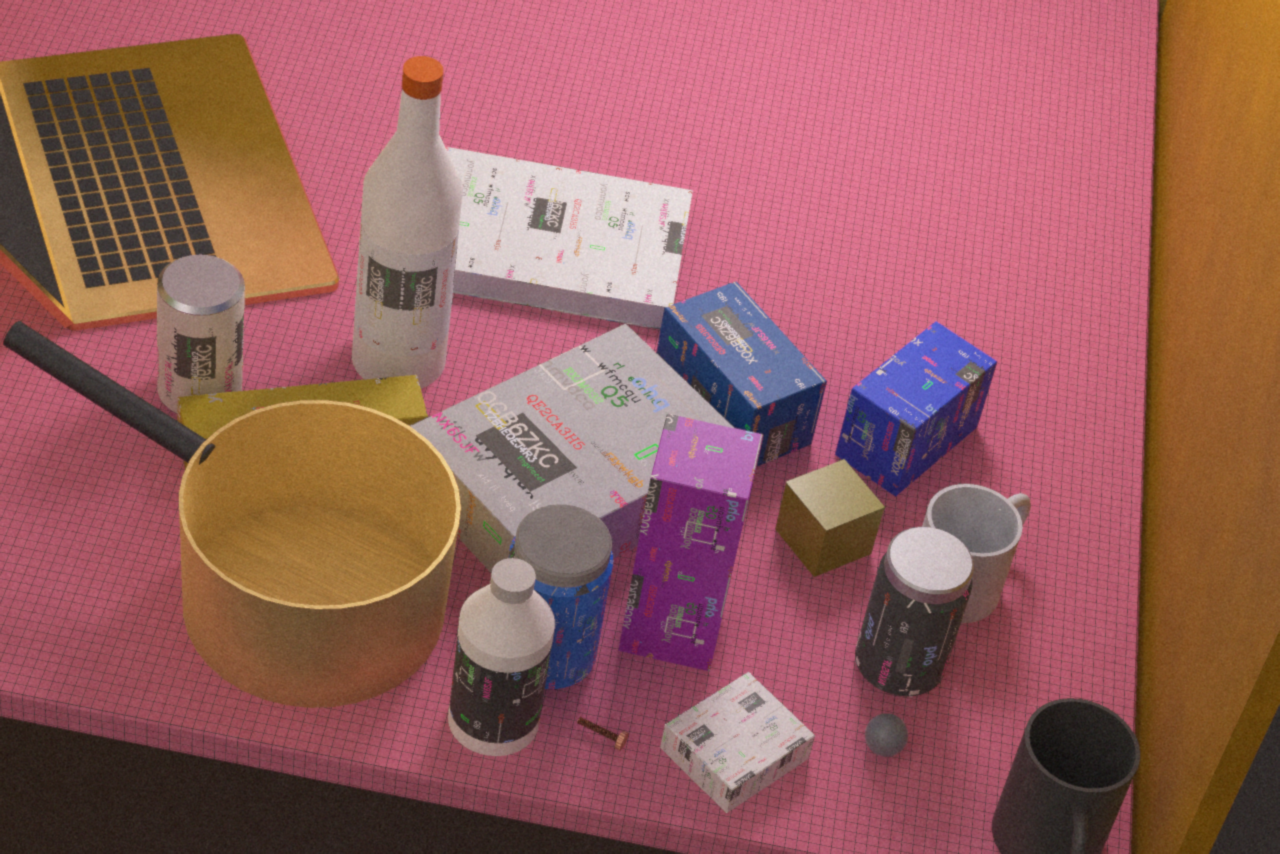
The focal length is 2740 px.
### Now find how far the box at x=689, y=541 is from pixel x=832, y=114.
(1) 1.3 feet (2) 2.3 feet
2

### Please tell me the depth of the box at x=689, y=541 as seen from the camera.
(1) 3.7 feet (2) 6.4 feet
2

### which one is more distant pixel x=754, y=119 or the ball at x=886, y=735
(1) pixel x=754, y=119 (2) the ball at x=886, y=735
1

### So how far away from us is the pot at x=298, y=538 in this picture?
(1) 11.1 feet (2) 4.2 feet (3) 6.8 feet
3

